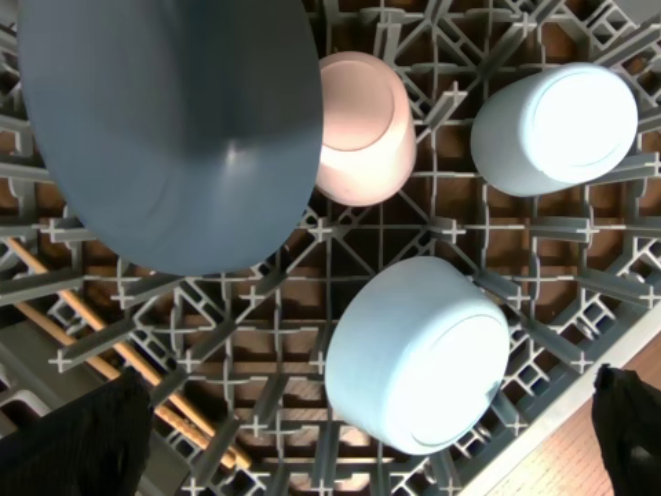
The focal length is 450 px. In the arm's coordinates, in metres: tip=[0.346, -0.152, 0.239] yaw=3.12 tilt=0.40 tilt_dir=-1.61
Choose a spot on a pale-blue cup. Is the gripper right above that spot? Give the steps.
Pale-blue cup: at (555, 127)
Where the gripper would land: (361, 301)
Offset right in the image: about 0.093 m
Offset up in the image: about 0.090 m
Image right, in the arm's axes = (cos(yaw), sin(yaw)) = (cos(3.12), sin(3.12)) = (-1.000, 0.022)
Image up, in the arm's axes = (-sin(yaw), cos(yaw)) = (-0.022, -1.000)
Move = offset right * image right + offset up * image up = 0.093 * (-1.000, 0.022) + 0.090 * (-0.022, -1.000) = (-0.095, -0.088) m
New position = tip + move = (0.346, -0.152) + (-0.095, -0.088) = (0.251, -0.240) m
Distance to move = sqrt((-0.095)^2 + (-0.088)^2) = 0.129 m
Lined up (within 0.02 m)? 0.129 >= 0.02, so no
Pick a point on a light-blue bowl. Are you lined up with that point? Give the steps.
Light-blue bowl: at (415, 357)
Where the gripper would land: (361, 301)
Offset right in the image: about 0.028 m
Offset up in the image: about -0.024 m
Image right, in the arm's axes = (cos(yaw), sin(yaw)) = (cos(3.12), sin(3.12)) = (-1.000, 0.022)
Image up, in the arm's axes = (-sin(yaw), cos(yaw)) = (-0.022, -1.000)
Move = offset right * image right + offset up * image up = 0.028 * (-1.000, 0.022) + (-0.024) * (-0.022, -1.000) = (-0.027, 0.025) m
New position = tip + move = (0.346, -0.152) + (-0.027, 0.025) = (0.319, -0.127) m
Distance to move = sqrt((-0.027)^2 + 0.025^2) = 0.037 m
Lined up (within 0.02 m)? 0.037 >= 0.02, so no
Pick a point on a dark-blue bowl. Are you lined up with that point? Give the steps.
Dark-blue bowl: at (167, 126)
Where the gripper would land: (361, 301)
Offset right in the image: about -0.087 m
Offset up in the image: about 0.085 m
Image right, in the arm's axes = (cos(yaw), sin(yaw)) = (cos(3.12), sin(3.12)) = (-1.000, 0.022)
Image up, in the arm's axes = (-sin(yaw), cos(yaw)) = (-0.022, -1.000)
Move = offset right * image right + offset up * image up = -0.087 * (-1.000, 0.022) + 0.085 * (-0.022, -1.000) = (0.085, -0.087) m
New position = tip + move = (0.346, -0.152) + (0.085, -0.087) = (0.431, -0.239) m
Distance to move = sqrt(0.085^2 + (-0.087)^2) = 0.122 m
Lined up (within 0.02 m)? 0.122 >= 0.02, so no
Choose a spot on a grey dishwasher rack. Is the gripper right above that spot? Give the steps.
Grey dishwasher rack: at (573, 262)
Where the gripper would land: (361, 301)
Offset right in the image: about 0.163 m
Offset up in the image: about 0.018 m
Image right, in the arm's axes = (cos(yaw), sin(yaw)) = (cos(3.12), sin(3.12)) = (-1.000, 0.022)
Image up, in the arm's axes = (-sin(yaw), cos(yaw)) = (-0.022, -1.000)
Move = offset right * image right + offset up * image up = 0.163 * (-1.000, 0.022) + 0.018 * (-0.022, -1.000) = (-0.163, -0.014) m
New position = tip + move = (0.346, -0.152) + (-0.163, -0.014) = (0.183, -0.166) m
Distance to move = sqrt((-0.163)^2 + (-0.014)^2) = 0.164 m
Lined up (within 0.02 m)? 0.164 >= 0.02, so no
